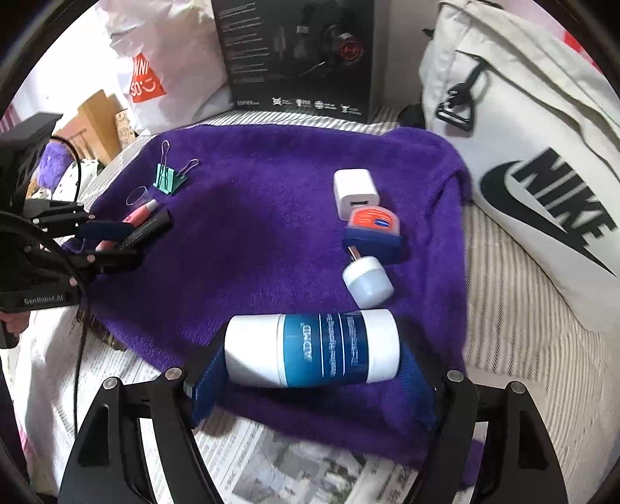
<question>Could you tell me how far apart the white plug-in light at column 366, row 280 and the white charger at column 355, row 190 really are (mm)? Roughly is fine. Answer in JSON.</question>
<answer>{"answer_mm": 63}</answer>
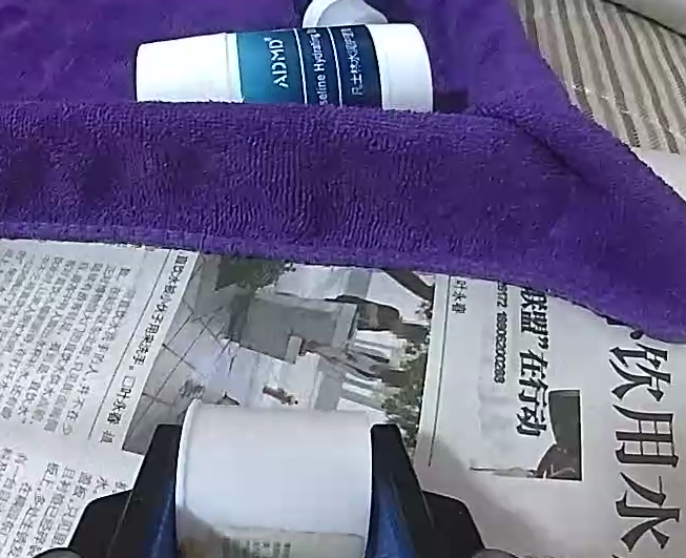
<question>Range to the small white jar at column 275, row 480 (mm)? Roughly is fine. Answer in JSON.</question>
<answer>{"answer_mm": 98}</answer>
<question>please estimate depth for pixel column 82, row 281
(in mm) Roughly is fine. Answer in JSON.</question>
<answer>{"answer_mm": 155}</answer>
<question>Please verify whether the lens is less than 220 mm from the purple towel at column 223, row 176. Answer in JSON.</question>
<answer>{"answer": true}</answer>
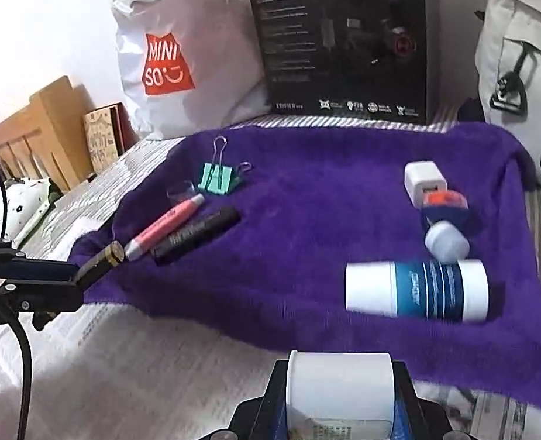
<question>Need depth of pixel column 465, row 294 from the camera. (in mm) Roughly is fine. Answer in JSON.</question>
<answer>{"answer_mm": 156}</answer>
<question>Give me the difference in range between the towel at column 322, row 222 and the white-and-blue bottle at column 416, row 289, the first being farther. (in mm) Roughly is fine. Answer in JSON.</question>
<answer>{"answer_mm": 110}</answer>
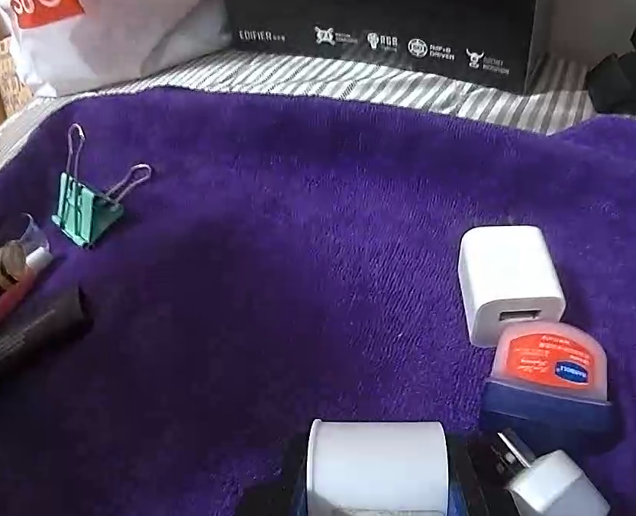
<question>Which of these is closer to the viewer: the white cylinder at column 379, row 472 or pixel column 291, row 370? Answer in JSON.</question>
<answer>{"answer": "white cylinder at column 379, row 472"}</answer>
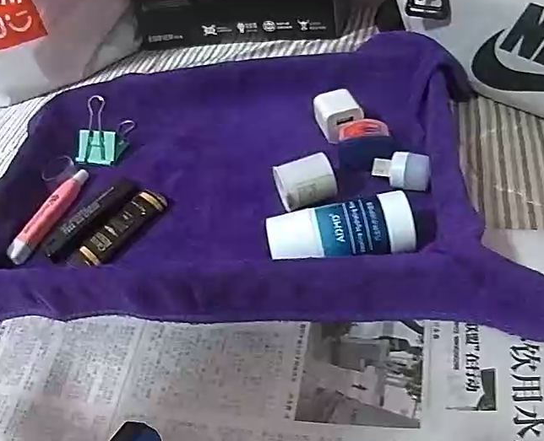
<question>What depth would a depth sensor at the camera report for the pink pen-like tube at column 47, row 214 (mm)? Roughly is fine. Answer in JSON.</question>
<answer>{"answer_mm": 361}</answer>
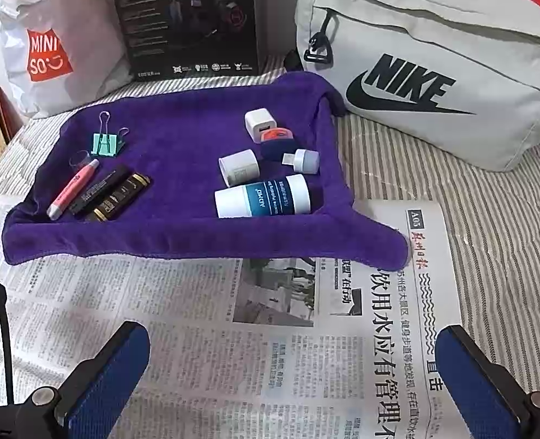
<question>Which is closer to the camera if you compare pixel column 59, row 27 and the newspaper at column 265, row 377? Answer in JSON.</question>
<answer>{"answer": "newspaper at column 265, row 377"}</answer>
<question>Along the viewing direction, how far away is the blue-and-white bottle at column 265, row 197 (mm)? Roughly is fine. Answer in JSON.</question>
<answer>{"answer_mm": 265}</answer>
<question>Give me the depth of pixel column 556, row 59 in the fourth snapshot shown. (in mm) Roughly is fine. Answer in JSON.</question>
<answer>{"answer_mm": 273}</answer>
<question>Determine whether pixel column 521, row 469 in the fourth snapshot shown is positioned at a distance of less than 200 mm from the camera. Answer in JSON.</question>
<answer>{"answer": true}</answer>
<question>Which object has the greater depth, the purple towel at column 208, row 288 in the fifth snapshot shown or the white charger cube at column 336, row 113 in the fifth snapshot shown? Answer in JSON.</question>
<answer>{"answer": "white charger cube"}</answer>
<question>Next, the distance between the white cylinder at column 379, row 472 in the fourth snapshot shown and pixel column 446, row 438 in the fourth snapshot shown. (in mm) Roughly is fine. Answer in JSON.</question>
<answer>{"answer_mm": 19}</answer>
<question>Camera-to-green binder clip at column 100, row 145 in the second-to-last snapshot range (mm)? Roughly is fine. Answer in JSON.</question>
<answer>{"answer_mm": 398}</answer>
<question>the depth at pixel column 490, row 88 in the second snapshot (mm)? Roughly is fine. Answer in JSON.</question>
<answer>{"answer_mm": 157}</answer>
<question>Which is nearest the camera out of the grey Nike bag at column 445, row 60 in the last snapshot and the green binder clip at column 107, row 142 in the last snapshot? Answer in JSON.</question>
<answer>{"answer": "grey Nike bag"}</answer>
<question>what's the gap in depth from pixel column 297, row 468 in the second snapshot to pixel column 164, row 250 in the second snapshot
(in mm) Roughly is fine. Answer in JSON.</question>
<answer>{"answer_mm": 63}</answer>
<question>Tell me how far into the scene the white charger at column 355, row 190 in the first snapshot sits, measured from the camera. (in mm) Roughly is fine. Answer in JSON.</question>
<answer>{"answer_mm": 150}</answer>
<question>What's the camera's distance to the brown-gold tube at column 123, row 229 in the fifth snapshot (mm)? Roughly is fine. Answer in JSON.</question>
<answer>{"answer_mm": 330}</answer>
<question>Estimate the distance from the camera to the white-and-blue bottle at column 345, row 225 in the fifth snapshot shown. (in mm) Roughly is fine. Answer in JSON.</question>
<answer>{"answer_mm": 262}</answer>
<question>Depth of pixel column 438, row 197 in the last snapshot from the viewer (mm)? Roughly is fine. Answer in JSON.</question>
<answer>{"answer_mm": 301}</answer>
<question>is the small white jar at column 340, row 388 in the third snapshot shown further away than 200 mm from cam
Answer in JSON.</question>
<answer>{"answer": false}</answer>
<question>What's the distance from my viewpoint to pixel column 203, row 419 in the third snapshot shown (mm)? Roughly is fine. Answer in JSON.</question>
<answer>{"answer_mm": 175}</answer>
